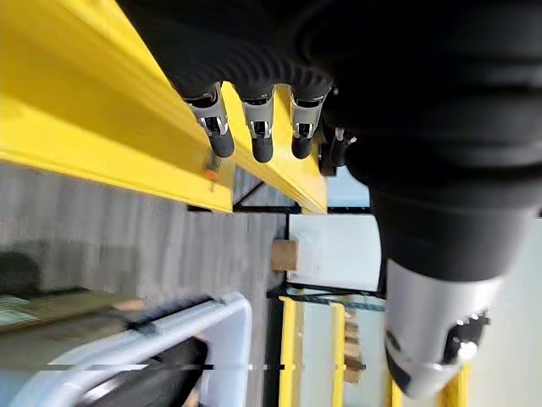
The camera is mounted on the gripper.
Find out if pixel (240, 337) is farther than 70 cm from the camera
no

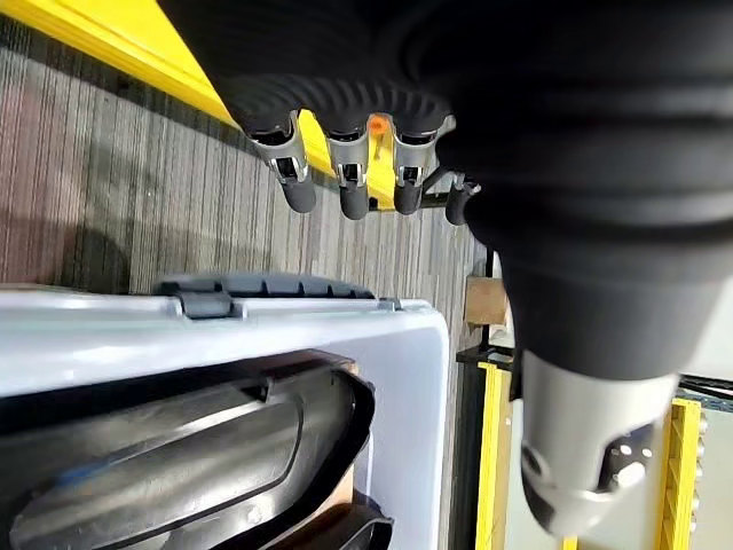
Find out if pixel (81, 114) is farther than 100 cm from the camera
no

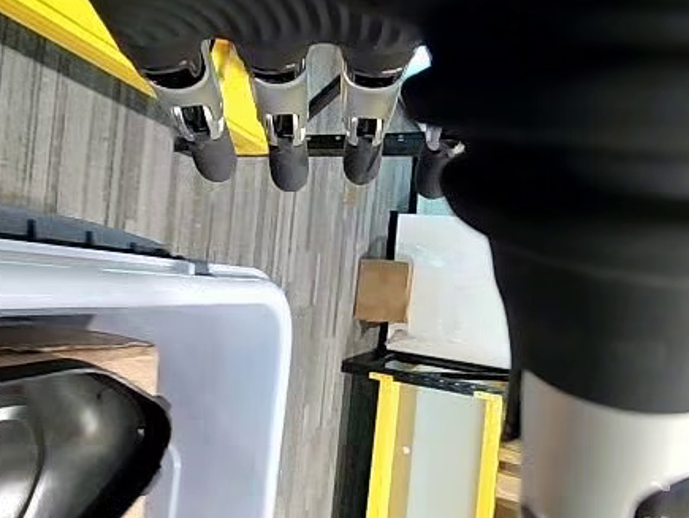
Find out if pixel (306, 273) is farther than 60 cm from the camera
yes

